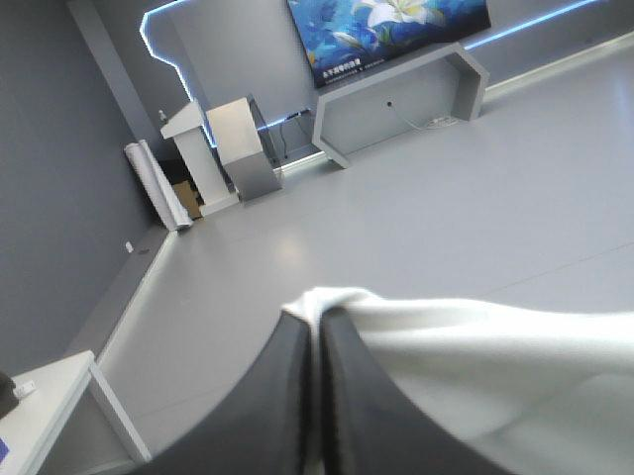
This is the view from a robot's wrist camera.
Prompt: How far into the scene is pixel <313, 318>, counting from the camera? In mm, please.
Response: Approximately 108 mm.

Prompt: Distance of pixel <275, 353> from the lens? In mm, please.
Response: Approximately 92 mm.

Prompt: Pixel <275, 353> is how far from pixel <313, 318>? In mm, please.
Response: Approximately 18 mm.

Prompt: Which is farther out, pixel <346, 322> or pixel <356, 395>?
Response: Pixel <346, 322>.

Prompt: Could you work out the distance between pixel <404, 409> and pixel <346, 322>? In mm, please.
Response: Approximately 32 mm.

